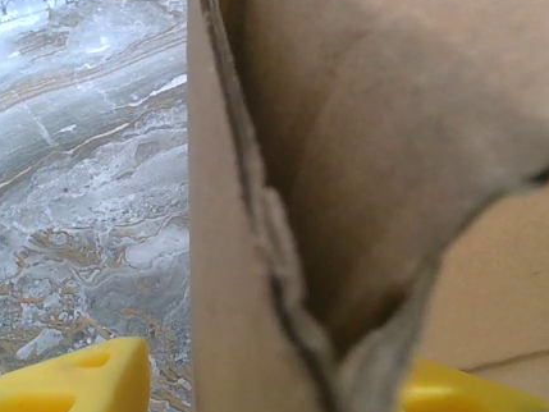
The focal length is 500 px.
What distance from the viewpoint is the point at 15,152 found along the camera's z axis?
233mm

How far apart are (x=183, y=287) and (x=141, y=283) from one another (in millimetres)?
17

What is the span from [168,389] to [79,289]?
54mm

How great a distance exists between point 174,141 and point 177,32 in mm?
99

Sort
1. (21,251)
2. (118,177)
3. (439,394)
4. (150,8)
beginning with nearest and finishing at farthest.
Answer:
1. (439,394)
2. (21,251)
3. (118,177)
4. (150,8)

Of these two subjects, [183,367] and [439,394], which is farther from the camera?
[183,367]

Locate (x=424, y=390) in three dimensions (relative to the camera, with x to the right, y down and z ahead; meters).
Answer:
(0.021, 0.026, 0.073)

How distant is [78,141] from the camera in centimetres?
24.5

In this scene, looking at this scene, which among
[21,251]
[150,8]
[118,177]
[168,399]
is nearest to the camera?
[168,399]

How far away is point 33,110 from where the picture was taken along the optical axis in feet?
0.828

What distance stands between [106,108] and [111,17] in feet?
0.295

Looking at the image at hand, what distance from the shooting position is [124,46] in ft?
0.978

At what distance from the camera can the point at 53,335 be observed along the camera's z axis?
0.184 meters

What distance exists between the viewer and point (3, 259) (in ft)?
0.651

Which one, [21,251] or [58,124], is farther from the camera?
[58,124]

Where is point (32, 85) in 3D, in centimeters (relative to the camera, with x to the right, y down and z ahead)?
(-13.4, -6.7, 26.4)

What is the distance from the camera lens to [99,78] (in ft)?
0.904

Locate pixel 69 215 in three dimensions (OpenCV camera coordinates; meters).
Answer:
(-0.091, 0.004, 0.217)

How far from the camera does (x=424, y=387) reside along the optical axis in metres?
0.073

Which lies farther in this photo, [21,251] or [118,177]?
[118,177]

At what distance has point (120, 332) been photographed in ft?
0.621
